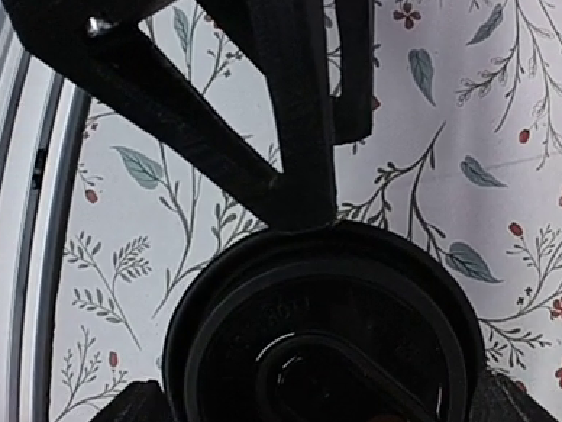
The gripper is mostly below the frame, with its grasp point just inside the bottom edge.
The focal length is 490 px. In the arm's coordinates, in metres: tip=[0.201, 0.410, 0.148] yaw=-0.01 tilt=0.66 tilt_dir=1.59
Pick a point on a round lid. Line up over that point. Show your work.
Round lid: at (326, 356)
Going straight down, the gripper lands at: (318, 383)
Gap right in the image ≈ 0.002 m
Gap up in the image ≈ 0.007 m
Image right, in the arm's axes = (cos(yaw), sin(yaw)) = (cos(-0.01), sin(-0.01)) = (1.000, -0.010)
Image up, in the arm's axes = (-sin(yaw), cos(yaw)) = (0.010, 1.000)
Move = gap right * image right + gap up * image up = 0.002 * (1.000, -0.010) + 0.007 * (0.010, 1.000) = (0.002, 0.007) m
Target = tip + move = (0.201, 0.410) + (0.002, 0.007) = (0.203, 0.417) m
Distance to move = sqrt(0.002^2 + 0.007^2) = 0.007 m
Already lined up (within 0.02 m)? 0.007 < 0.02, so yes
